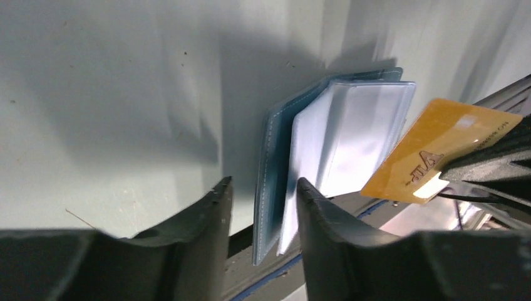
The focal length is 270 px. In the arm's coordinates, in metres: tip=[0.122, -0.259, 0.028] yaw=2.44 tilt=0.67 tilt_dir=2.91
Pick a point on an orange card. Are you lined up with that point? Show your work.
Orange card: at (438, 150)
Where the gripper would land, going straight down: (264, 185)
Error right in the picture ≈ 0.096 m
Error up in the picture ≈ 0.010 m
Picture right, in the arm's axes = (cos(yaw), sin(yaw)) = (cos(2.44), sin(2.44)) = (-0.764, 0.645)
Picture up, in the arm's axes = (-sin(yaw), cos(yaw)) = (-0.645, -0.764)
Move = error right × picture right + error up × picture up = 0.096 × (-0.764, 0.645) + 0.010 × (-0.645, -0.764) = (-0.080, 0.054) m
Goal = tip + move = (0.122, -0.259) + (-0.080, 0.054) = (0.042, -0.205) m
Length of the move = √((-0.080)² + 0.054²) = 0.097 m
Lined up (within 0.02 m)? 0.097 ≥ 0.02, so no
